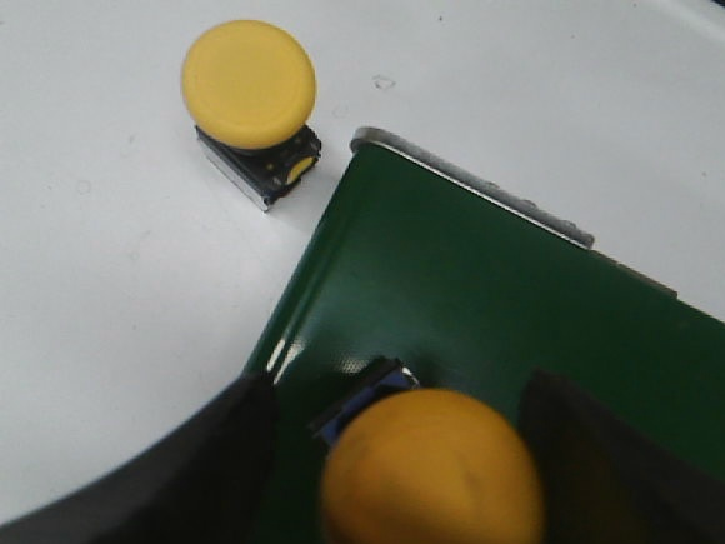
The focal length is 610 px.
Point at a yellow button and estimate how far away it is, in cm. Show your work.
Position in the image: (248, 81)
Edge pixels: (183, 85), (315, 85)
Size in pixels = 315 - 183 = 132 px
Actual size ≈ 3.7 cm
Depth = focal length * actual size / size in pixels = 610 * 3.7 / 132 = 17.1 cm
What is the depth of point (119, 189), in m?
0.241
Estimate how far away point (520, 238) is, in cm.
19.1
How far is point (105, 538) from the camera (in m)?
0.065
